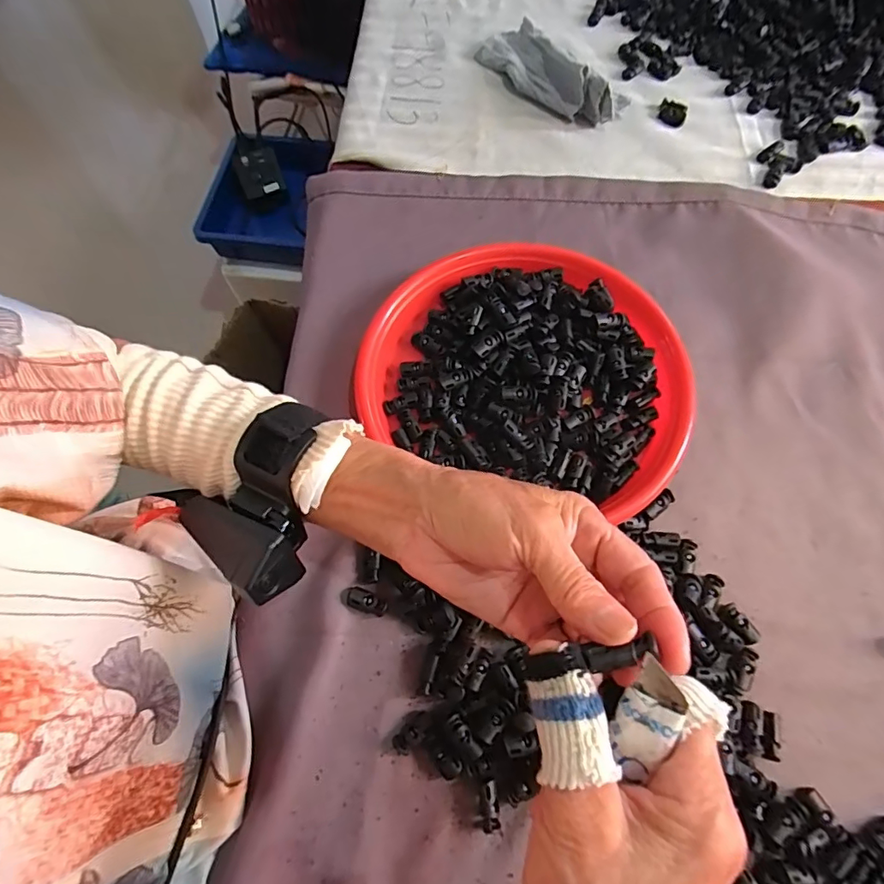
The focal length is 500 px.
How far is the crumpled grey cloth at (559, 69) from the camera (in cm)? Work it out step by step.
Edges: (494, 35), (607, 121)
Actual size ≈ 15.3 cm
Apparent size = √((607 − 494)² + (121 − 35)²) = 142 px
Distance = focal length × actual size / apparent size = 500 × 15.3 / 142 = 53.9 cm
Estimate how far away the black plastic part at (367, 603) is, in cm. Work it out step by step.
Edges: (343, 593), (386, 609)
Actual size ≈ 3.3 cm
Apparent size = √((386 − 343)² + (609 − 593)²) = 46 px
Distance = focal length × actual size / apparent size = 500 × 3.3 / 46 = 35.9 cm
